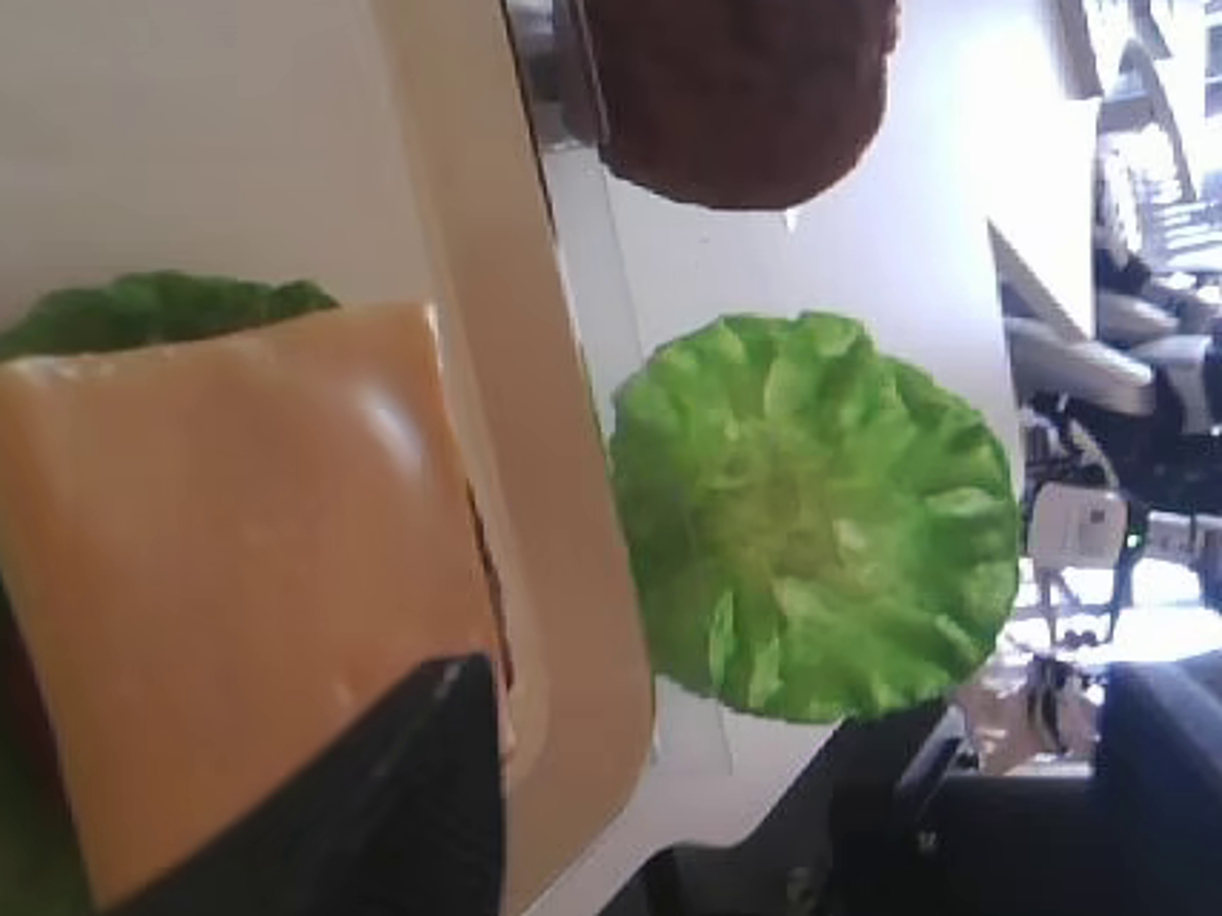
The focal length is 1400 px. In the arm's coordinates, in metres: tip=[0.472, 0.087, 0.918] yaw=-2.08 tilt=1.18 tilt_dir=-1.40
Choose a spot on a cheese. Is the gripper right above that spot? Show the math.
Cheese: at (230, 525)
Spot straight below the gripper: (25, 739)
Error right in the image ≈ 0.021 m
Error up in the image ≈ 0.028 m
Image right, in the arm's axes = (cos(yaw), sin(yaw)) = (cos(-2.08), sin(-2.08)) = (-0.487, -0.873)
Image up, in the arm's axes = (-sin(yaw), cos(yaw)) = (0.873, -0.487)
Move = error right * image right + error up * image up = 0.021 * (-0.487, -0.873) + 0.028 * (0.873, -0.487) = (0.014, -0.032) m
New position = tip + move = (0.472, 0.087) + (0.014, -0.032) = (0.486, 0.055) m
Length of the move = sqrt(0.014^2 + (-0.032)^2) = 0.035 m
Lined up (within 0.02 m)? 0.035 >= 0.02, so no
